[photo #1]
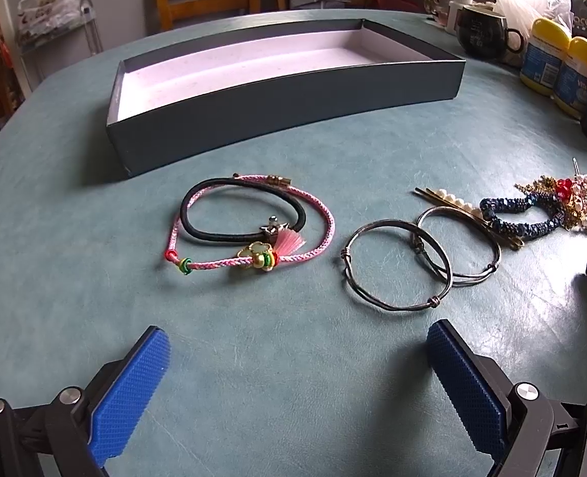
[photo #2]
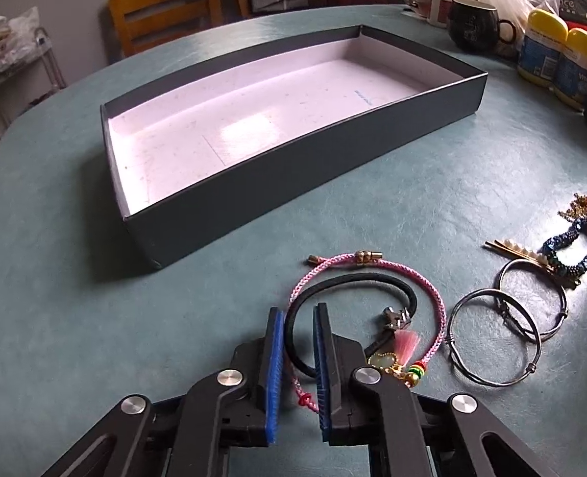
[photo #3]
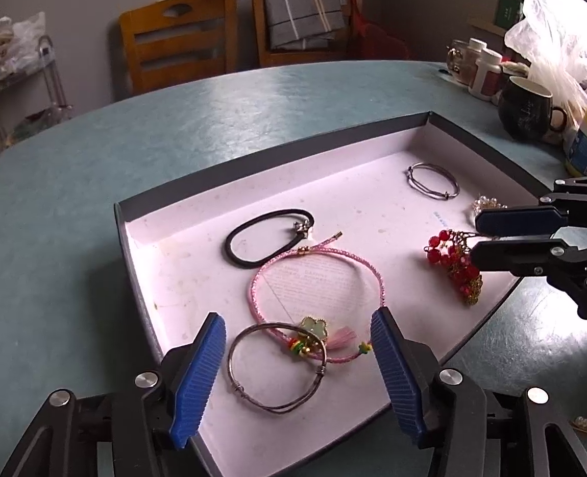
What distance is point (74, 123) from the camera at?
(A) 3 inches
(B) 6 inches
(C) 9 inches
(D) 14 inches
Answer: (D)
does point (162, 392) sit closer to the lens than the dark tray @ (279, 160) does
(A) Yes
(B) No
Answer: (A)
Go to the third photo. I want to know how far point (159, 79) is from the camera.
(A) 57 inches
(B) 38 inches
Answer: (B)
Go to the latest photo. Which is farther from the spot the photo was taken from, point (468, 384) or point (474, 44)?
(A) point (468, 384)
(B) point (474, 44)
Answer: (B)
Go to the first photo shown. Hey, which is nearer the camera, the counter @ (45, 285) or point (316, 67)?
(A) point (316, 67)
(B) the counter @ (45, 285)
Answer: (B)
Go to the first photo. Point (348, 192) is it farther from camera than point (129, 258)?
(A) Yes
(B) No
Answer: (A)
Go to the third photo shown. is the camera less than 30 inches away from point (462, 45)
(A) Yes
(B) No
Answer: (A)
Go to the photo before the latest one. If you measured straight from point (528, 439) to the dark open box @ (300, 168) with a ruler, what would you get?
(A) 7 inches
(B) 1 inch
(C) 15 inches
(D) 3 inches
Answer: (A)
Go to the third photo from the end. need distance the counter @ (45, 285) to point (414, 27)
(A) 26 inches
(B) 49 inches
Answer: (A)
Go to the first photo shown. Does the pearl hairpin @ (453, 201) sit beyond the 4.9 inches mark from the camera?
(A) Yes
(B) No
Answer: (A)
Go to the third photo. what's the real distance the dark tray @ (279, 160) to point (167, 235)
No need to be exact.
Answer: 4 inches
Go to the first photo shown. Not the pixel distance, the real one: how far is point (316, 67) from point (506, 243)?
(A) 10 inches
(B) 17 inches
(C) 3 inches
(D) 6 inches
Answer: (A)
